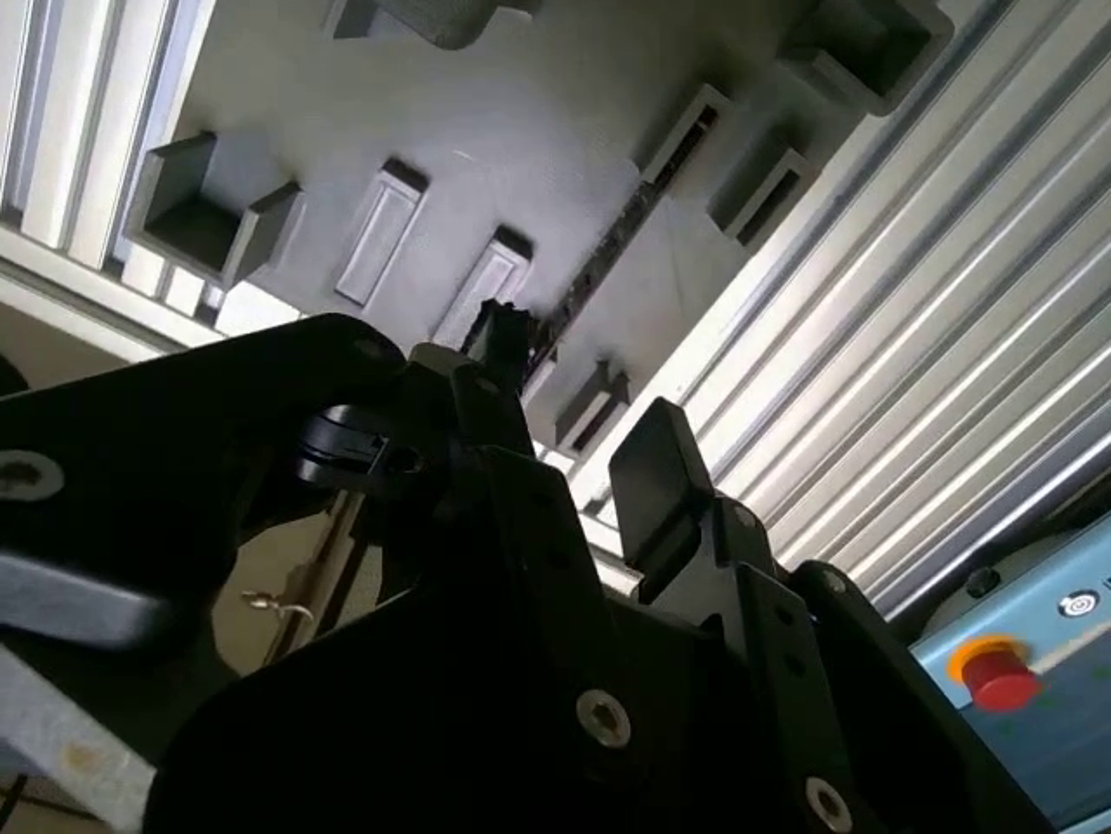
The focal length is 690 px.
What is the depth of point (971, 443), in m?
0.32
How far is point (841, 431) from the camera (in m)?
0.32
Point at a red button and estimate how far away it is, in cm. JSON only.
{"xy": [1000, 685], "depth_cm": 31.2}
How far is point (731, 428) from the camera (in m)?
0.32
